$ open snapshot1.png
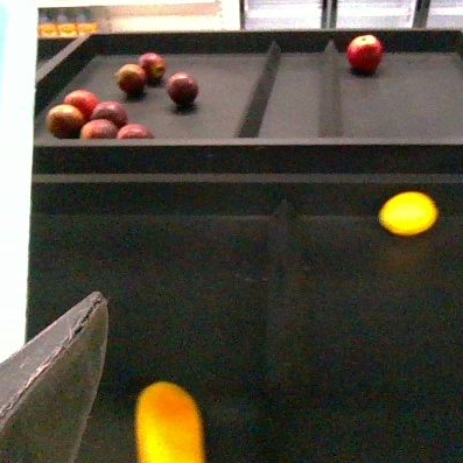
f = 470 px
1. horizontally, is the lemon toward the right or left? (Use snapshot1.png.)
Right.
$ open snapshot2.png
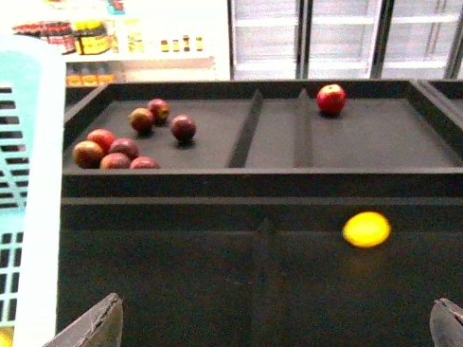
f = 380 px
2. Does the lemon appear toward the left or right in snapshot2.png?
Right.
